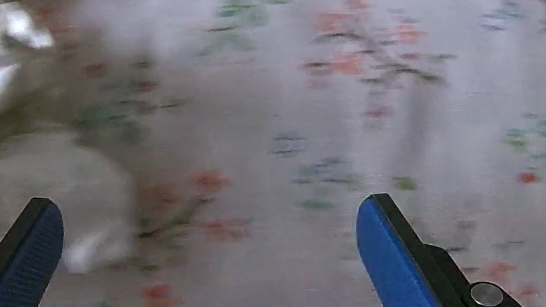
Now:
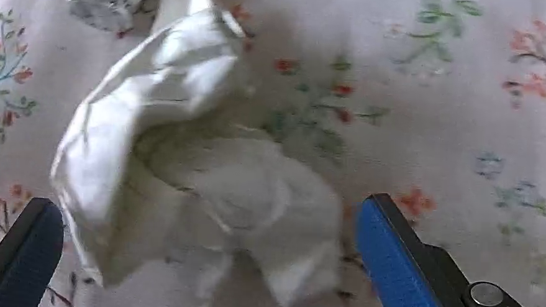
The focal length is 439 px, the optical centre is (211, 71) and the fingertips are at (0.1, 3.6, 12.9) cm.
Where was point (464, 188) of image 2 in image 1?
[261, 167]
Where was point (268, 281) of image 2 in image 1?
[65, 253]
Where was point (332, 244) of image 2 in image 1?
[120, 220]
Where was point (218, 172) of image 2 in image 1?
[11, 159]
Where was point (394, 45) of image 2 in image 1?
[194, 40]
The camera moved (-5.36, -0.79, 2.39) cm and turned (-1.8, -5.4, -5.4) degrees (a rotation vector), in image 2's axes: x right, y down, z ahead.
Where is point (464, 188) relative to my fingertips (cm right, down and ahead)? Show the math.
In image 1: (261, 167)
Lens distortion: too large to triangulate
Depth: about 12.0 cm
Right of the camera: about 8.1 cm
Down from the camera: about 3.7 cm
Offset = (right, down, depth) - fingertips = (8.1, 3.7, 12.0) - (0.1, 3.6, 12.9) = (8.0, 0.1, -0.9) cm
Would the fingertips close on that exact spot? no
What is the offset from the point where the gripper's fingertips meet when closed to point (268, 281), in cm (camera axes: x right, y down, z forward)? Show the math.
In image 1: (65, 253)
Lens distortion: too large to triangulate
Depth: about 11.2 cm
Right of the camera: about 1.6 cm
Down from the camera: about 5.9 cm
Offset = (right, down, depth) - fingertips = (1.6, 5.9, 11.2) - (0.1, 3.6, 12.9) = (1.5, 2.3, -1.7) cm
Would the fingertips close on that exact spot? maybe
